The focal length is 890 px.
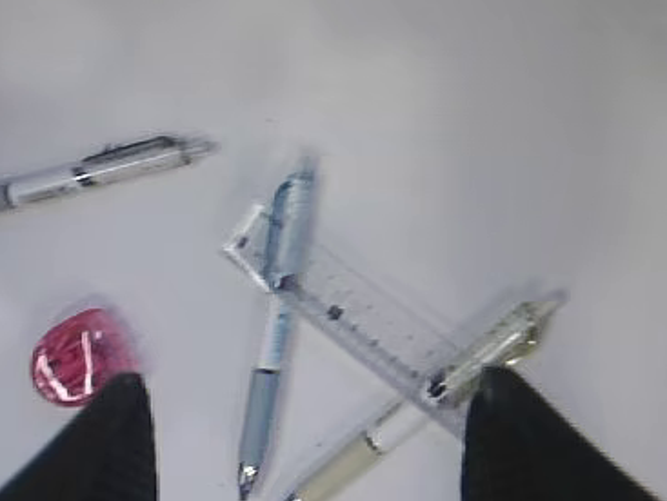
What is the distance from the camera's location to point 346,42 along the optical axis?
15.00 inches

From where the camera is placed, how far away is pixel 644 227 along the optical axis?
355mm

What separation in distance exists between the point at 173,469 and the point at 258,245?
104 millimetres

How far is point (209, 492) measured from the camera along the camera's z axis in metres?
0.386

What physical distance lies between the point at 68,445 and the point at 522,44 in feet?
1.014

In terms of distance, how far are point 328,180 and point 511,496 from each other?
0.946 feet

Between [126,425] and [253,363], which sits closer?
[126,425]

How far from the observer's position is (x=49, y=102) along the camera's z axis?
409 millimetres

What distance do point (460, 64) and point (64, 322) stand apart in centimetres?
20.4

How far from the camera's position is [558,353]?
36.0 cm

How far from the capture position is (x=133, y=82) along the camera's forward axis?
40.1cm

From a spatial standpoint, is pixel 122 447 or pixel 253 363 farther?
pixel 253 363

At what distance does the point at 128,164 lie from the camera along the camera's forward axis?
1.274 ft

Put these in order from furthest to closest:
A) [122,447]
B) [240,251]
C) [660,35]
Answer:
1. [240,251]
2. [660,35]
3. [122,447]

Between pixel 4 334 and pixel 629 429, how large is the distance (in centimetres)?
27.3

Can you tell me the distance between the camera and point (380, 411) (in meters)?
0.372

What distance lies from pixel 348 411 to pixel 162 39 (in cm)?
18.4

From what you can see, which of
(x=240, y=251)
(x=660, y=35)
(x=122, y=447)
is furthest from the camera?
(x=240, y=251)

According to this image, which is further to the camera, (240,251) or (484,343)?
(240,251)

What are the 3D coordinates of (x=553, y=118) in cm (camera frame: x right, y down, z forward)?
(8.9, -5.4, 36.3)

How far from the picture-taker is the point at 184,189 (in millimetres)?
393

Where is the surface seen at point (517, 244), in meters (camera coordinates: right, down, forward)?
(0.074, -0.003, 0.364)

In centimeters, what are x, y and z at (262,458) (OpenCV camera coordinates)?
(-3.0, 8.7, 37.6)
